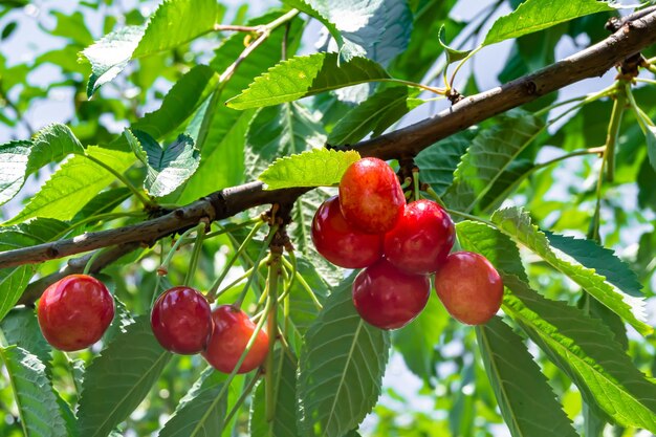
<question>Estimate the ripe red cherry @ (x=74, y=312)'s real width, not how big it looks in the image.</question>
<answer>2.2 centimetres</answer>
